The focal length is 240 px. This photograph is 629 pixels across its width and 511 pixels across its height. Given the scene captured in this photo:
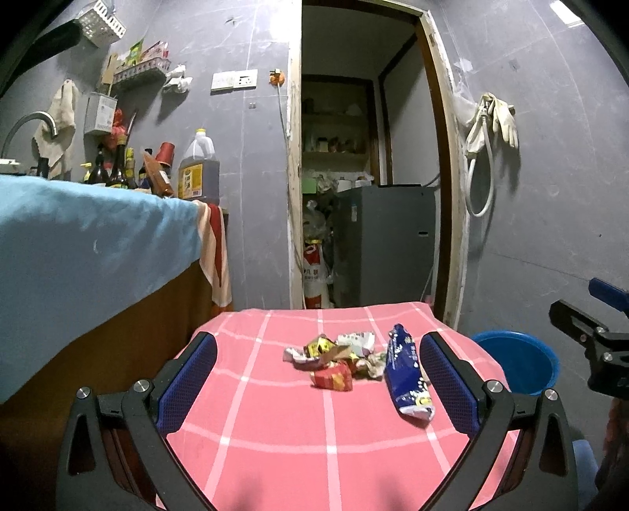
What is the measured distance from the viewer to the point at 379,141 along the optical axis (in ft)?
6.314

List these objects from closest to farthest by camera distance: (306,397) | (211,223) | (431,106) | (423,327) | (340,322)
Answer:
(306,397)
(423,327)
(340,322)
(211,223)
(431,106)

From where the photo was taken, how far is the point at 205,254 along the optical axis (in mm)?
509

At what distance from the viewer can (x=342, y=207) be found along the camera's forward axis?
1467mm

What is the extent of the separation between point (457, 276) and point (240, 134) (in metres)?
1.063

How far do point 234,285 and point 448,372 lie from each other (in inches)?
31.94

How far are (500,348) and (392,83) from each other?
6.730ft

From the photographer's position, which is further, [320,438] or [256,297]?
[256,297]

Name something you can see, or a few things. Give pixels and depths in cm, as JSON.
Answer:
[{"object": "red wrapper", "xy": [332, 376], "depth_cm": 26.6}, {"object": "long blue packet", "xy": [407, 377], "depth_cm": 25.3}, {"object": "small tabletop", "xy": [275, 425], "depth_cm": 21.2}]

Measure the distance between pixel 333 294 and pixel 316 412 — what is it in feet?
5.278

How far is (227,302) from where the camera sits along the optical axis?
655 millimetres

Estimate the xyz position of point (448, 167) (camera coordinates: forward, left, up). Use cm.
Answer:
(91.0, -60.1, 44.4)

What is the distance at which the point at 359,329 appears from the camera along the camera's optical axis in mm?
446

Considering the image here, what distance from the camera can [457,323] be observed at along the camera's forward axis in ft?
3.278

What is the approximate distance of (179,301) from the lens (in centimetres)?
36.9

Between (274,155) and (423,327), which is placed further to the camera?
(274,155)

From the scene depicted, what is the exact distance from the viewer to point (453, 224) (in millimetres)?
941

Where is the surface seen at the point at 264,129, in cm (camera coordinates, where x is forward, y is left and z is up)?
(72.6, 17.8, 47.0)
